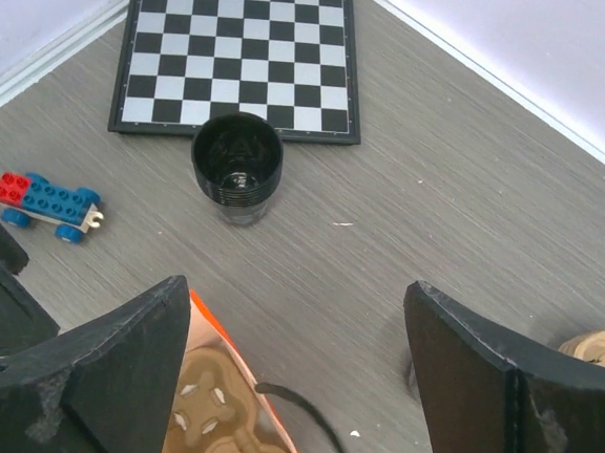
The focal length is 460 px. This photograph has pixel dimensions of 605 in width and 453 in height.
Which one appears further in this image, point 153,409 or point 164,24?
point 164,24

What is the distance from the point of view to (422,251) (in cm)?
56.8

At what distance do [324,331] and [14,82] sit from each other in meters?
0.515

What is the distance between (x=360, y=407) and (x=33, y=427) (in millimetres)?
474

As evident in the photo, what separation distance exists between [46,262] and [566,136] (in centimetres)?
71.1

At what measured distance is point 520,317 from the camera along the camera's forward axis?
55.0cm

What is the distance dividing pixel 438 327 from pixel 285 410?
16.29 inches

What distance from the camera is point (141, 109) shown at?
1.886 feet

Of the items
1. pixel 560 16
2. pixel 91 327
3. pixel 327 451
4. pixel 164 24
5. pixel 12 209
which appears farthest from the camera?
pixel 164 24

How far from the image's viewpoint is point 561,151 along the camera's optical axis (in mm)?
646

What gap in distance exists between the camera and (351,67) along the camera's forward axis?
634 mm

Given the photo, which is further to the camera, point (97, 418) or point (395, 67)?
point (395, 67)

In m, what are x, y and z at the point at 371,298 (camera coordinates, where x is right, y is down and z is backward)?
(0.082, 0.086, -0.540)

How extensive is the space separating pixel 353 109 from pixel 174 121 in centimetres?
23.2

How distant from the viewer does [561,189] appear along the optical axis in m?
0.623

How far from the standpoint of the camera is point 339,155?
0.605m

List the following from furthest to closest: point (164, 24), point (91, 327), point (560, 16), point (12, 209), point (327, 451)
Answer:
point (164, 24) → point (560, 16) → point (12, 209) → point (327, 451) → point (91, 327)

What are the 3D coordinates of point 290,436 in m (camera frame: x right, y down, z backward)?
(-0.013, 0.222, -0.472)

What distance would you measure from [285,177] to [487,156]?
28.5cm

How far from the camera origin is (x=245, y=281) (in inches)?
20.91

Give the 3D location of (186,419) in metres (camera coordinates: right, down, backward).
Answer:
(-0.117, 0.196, -0.454)

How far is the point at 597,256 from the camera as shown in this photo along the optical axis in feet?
1.938

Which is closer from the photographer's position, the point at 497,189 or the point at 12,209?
the point at 12,209
